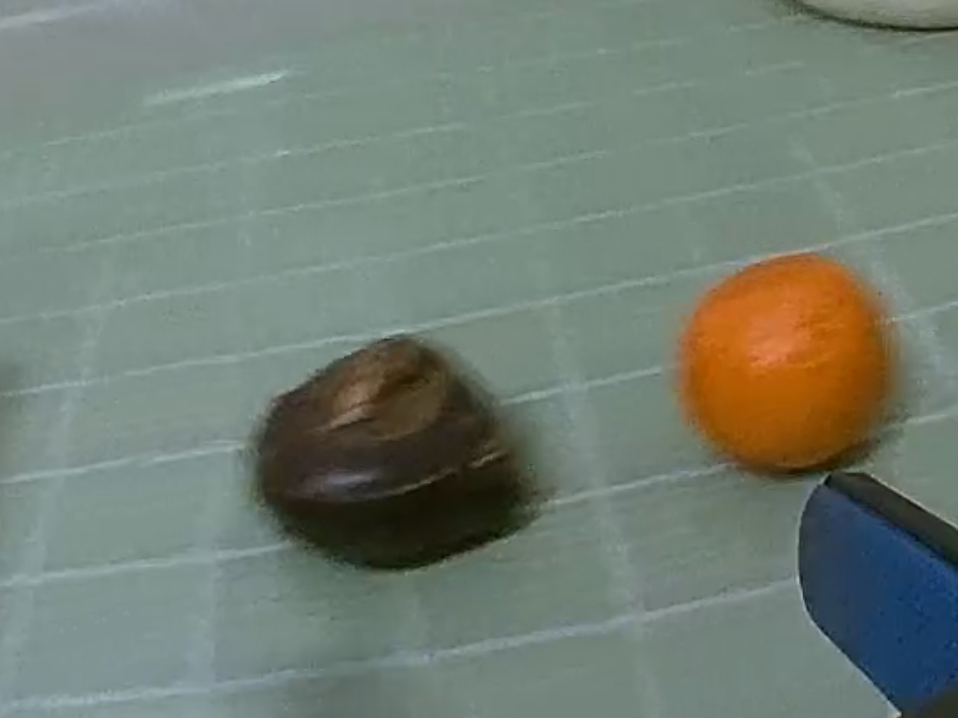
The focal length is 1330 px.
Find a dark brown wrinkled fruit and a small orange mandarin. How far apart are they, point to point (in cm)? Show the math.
Dark brown wrinkled fruit: pixel (383, 463), depth ≈ 21.8 cm
Small orange mandarin: pixel (785, 367), depth ≈ 20.9 cm
Gap in the image plane ≈ 6.8 cm
Depth gap = 21.8 − 20.9 = 0.9 cm
Distance = √(gap in the image plane² + depth gap²) = √(6.8² + 0.9²) = 6.9 cm
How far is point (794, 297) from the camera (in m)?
0.215
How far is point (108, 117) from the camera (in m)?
0.441
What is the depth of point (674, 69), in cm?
39.0
